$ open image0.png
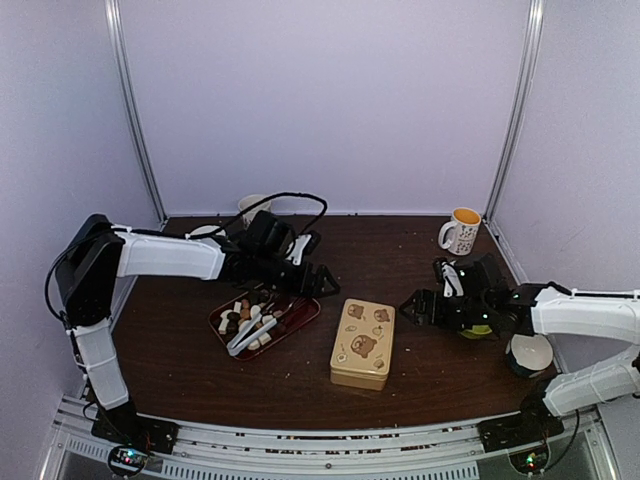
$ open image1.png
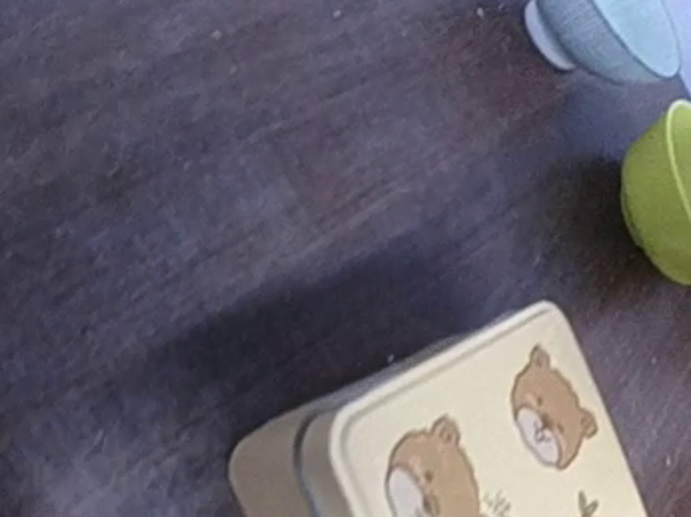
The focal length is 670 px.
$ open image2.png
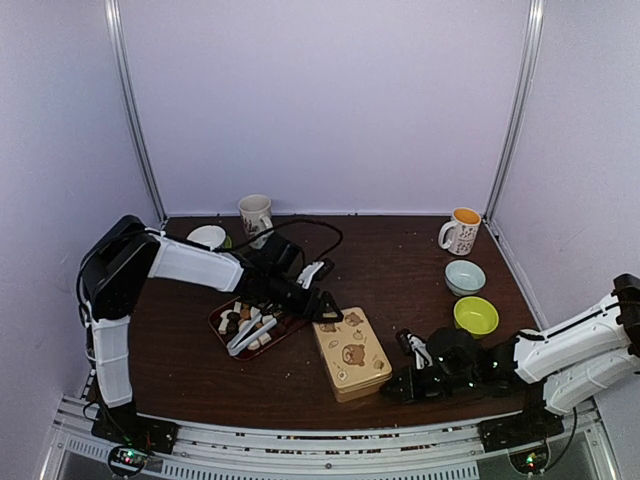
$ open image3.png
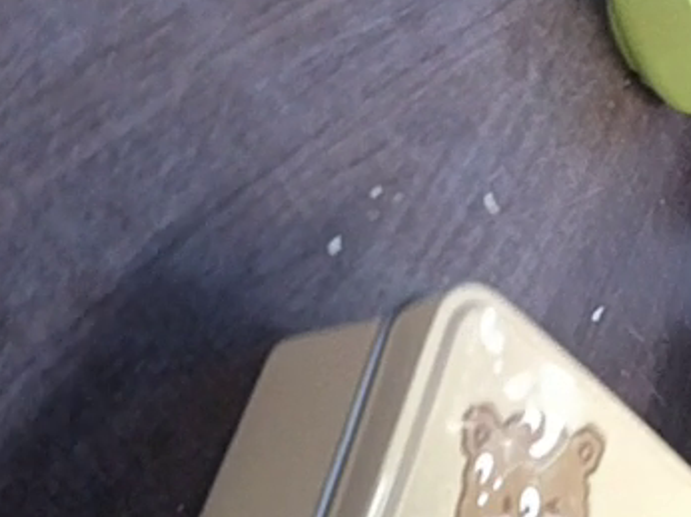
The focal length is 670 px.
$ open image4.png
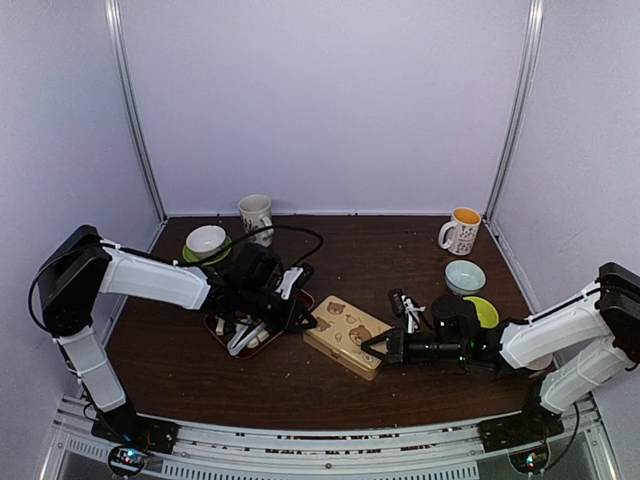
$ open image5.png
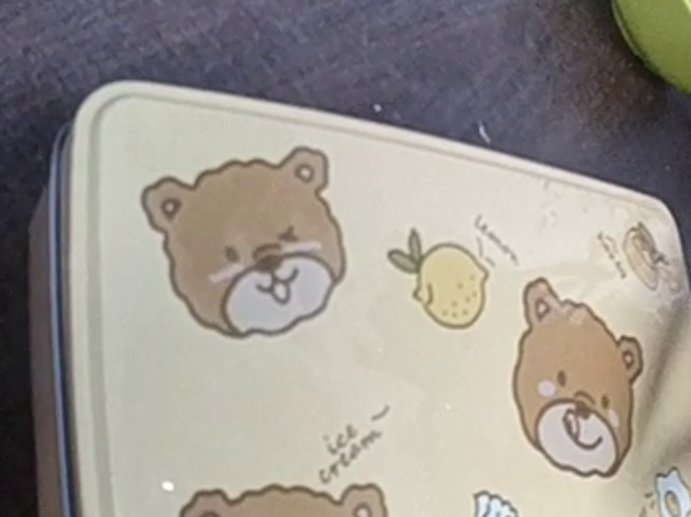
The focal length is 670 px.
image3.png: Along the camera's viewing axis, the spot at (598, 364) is 23.1cm out.
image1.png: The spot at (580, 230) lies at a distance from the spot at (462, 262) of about 9.8cm.
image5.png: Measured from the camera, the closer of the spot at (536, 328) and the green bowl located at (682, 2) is the spot at (536, 328).
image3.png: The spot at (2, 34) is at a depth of 11.7cm.
